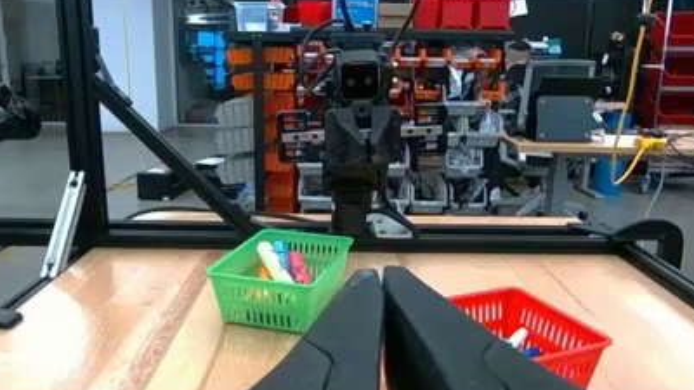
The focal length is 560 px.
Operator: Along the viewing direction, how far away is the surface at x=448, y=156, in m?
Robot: 2.241 metres
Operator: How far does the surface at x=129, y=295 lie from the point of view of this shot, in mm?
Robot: 601 millimetres
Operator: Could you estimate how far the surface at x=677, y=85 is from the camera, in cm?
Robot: 362.5 centimetres
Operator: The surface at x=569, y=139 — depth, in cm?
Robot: 224.8 centimetres
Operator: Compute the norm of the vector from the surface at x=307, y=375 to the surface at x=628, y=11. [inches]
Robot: 169.3 inches
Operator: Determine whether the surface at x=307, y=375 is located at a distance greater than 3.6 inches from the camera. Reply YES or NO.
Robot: NO
